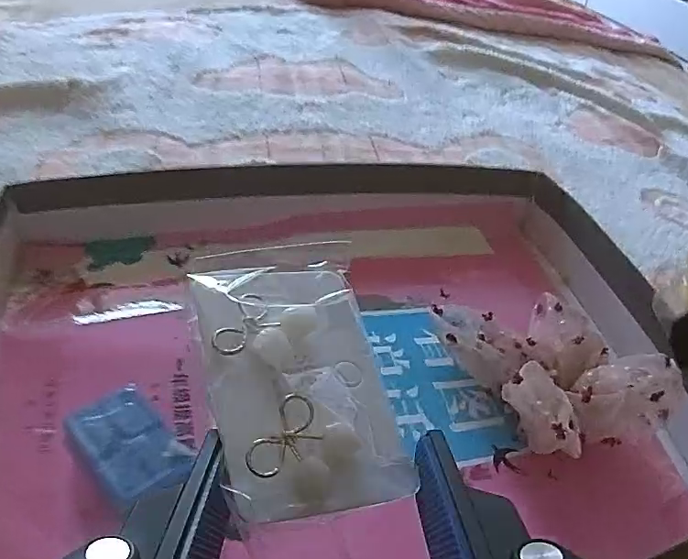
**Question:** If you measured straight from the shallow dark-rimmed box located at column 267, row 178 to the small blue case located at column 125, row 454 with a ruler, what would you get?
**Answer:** 16.8 cm.

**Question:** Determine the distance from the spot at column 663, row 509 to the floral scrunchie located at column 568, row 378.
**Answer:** 7.3 cm.

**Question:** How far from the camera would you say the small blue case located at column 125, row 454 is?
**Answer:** 15.7 cm.

